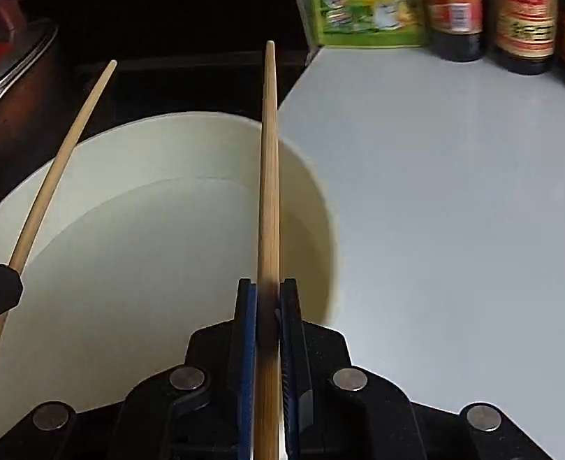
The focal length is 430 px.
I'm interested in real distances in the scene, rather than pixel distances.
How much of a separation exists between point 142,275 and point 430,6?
373 millimetres

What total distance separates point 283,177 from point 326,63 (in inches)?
9.77

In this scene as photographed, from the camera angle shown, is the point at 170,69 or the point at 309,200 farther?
the point at 170,69

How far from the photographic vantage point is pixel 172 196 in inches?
12.98

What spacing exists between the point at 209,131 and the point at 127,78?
1.184 ft

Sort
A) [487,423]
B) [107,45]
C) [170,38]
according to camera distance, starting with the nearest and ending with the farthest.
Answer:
[487,423] < [170,38] < [107,45]

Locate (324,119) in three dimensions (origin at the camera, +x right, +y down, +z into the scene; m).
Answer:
(0.040, -0.103, 0.394)

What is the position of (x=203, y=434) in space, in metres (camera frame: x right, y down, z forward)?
(-0.014, 0.036, 0.069)

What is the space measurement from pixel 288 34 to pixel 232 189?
0.805 feet

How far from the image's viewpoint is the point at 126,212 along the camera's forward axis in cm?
33.3

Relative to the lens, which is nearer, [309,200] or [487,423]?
[487,423]

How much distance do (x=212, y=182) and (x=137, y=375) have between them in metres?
0.157

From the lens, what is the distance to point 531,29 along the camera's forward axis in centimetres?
32.7

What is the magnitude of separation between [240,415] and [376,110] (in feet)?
1.162

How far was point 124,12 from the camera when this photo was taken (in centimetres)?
52.5

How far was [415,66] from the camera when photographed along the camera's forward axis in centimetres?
41.9

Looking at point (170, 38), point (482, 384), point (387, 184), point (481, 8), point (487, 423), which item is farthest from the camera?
point (170, 38)

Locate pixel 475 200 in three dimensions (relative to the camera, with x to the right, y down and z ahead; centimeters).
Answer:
(14.2, -2.0, 29.2)

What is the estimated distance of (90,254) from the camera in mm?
312

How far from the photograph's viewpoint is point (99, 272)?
0.297 m

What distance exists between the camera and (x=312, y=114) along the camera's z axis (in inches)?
15.82

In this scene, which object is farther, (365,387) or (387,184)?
(387,184)

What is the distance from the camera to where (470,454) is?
61 millimetres
